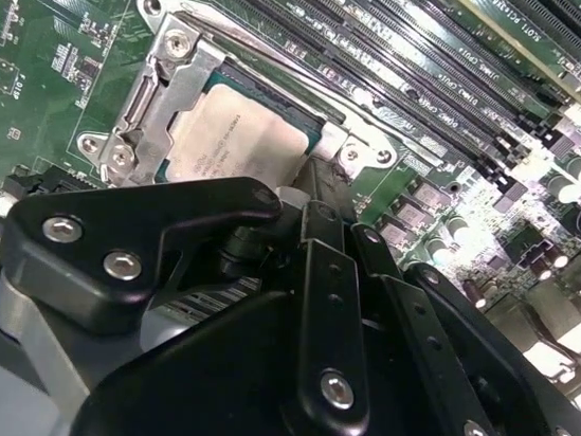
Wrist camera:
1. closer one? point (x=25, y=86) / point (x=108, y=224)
Point (x=108, y=224) is in front.
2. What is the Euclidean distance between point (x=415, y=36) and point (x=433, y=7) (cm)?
About 1.0 centimetres apart.
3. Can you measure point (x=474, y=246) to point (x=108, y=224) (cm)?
Around 15.3 centimetres.
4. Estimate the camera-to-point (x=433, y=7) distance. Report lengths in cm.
13.1 centimetres from the camera.
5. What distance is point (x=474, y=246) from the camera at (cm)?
Somewhere near 18.0 centimetres.
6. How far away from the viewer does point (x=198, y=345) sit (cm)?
About 6.9 centimetres.
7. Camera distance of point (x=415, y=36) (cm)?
Somewhere near 13.5 centimetres.
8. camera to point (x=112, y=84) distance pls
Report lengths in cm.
Around 14.5 centimetres.
